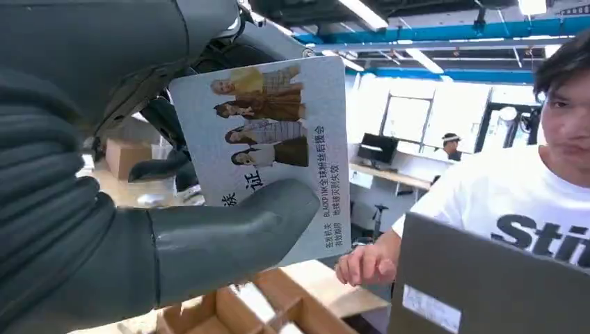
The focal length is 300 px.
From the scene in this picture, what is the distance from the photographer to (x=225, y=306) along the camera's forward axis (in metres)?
0.369

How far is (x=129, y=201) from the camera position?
88.8cm

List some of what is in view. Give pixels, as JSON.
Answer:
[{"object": "card", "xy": [271, 149]}]

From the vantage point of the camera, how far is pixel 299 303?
1.112ft
